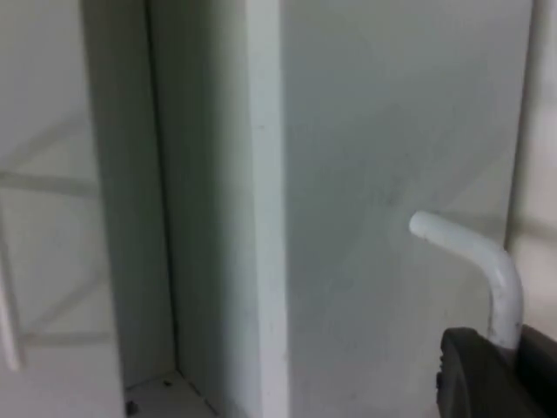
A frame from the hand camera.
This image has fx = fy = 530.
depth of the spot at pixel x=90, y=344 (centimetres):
22.3
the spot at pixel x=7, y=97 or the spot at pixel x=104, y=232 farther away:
spot at pixel x=104, y=232
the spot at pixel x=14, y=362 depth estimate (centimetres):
21.1
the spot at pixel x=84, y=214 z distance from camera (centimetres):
20.7
